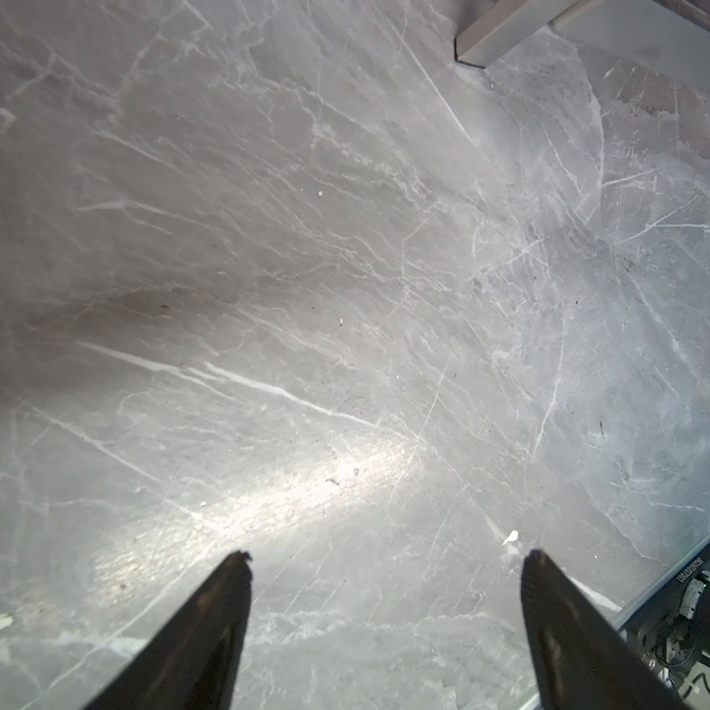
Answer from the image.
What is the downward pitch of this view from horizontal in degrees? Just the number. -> 64
